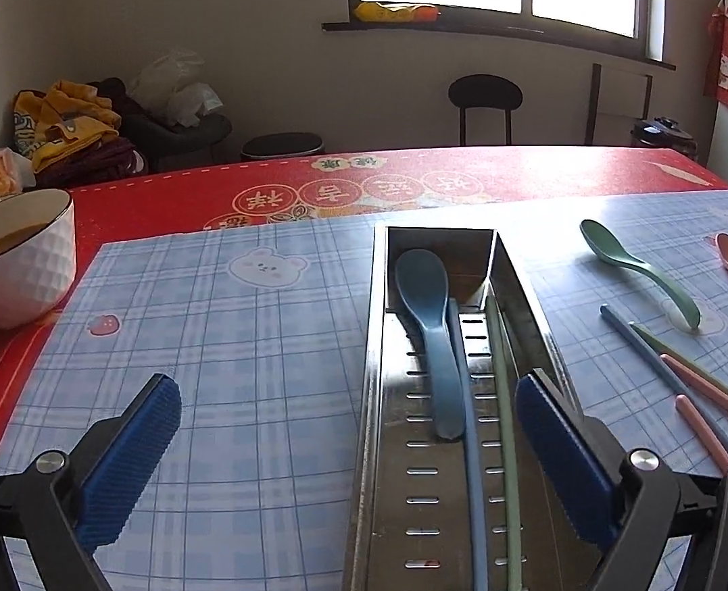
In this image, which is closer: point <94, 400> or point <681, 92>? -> point <94, 400>
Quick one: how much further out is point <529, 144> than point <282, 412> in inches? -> 45.7 inches
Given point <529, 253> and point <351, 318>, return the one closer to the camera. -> point <351, 318>
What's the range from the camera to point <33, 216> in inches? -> 11.8 inches
